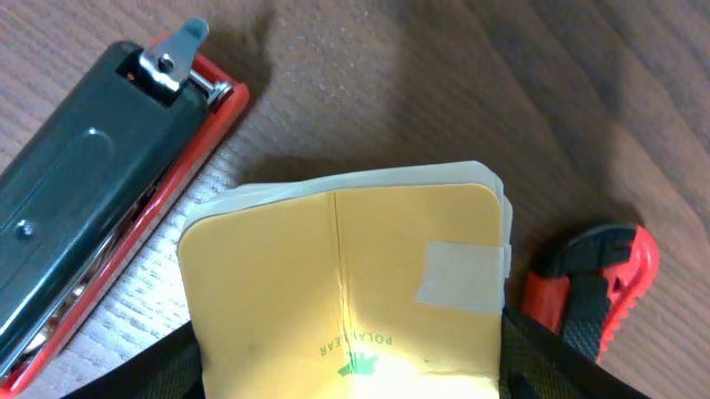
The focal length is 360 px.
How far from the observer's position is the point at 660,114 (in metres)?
0.125

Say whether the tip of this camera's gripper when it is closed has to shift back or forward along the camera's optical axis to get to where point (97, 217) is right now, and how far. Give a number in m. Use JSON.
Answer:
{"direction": "back", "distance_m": 0.021}

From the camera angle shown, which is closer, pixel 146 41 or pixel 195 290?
pixel 195 290

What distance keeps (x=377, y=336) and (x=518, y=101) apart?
85 millimetres

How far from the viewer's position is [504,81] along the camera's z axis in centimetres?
11.4

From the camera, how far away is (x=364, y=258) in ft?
0.263

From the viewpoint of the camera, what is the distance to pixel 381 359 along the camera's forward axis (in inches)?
3.38

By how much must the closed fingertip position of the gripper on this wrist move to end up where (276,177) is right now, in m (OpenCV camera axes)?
(-0.023, -0.040, 0.012)

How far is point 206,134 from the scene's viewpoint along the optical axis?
91 millimetres

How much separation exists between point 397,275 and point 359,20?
0.242 ft

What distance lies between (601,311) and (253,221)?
110 millimetres

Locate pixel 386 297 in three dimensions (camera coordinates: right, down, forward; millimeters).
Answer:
(7, 22, 82)

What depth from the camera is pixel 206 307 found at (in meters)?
0.075

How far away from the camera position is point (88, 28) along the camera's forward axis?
0.094 meters

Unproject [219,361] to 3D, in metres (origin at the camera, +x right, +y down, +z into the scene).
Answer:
(-0.030, 0.035, 0.078)

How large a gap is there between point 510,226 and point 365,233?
0.064m

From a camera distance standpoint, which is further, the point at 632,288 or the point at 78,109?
the point at 632,288

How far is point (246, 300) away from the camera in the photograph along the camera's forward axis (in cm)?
7.7

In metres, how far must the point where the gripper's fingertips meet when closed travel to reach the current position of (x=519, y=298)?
0.065

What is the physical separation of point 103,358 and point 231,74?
0.092 metres

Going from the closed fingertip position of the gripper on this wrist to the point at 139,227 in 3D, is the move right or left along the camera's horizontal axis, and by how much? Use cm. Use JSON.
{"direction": "left", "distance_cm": 5.2}

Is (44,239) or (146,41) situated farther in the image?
(146,41)

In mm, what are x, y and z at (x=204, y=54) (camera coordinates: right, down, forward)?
(-42, -40, 99)

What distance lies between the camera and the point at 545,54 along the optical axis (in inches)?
4.52

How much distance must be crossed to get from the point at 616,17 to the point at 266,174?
12.4cm
